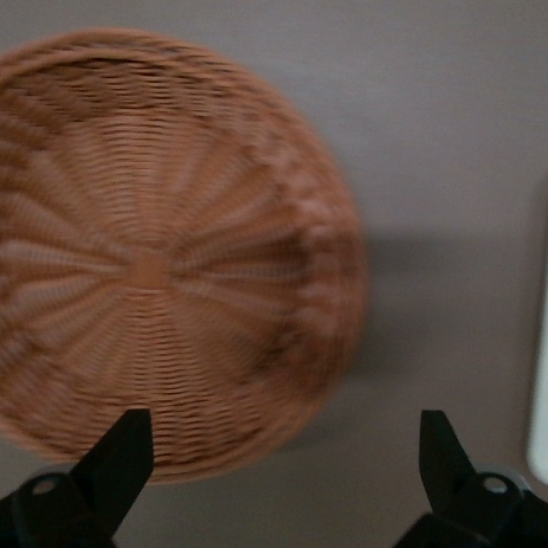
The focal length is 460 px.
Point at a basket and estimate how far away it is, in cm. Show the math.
Location: (144, 253)
Edge pixels: (154, 36), (154, 483)
Size in pixels = 483 - 36 = 447 px
Physical size: about 29.0 cm
Depth = focal length * physical size / size in pixels = 460 * 29.0 / 447 = 29.8 cm
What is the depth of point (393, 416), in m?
0.368
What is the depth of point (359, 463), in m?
0.377
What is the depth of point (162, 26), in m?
0.304
